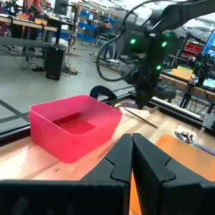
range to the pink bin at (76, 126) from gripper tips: 38 centimetres
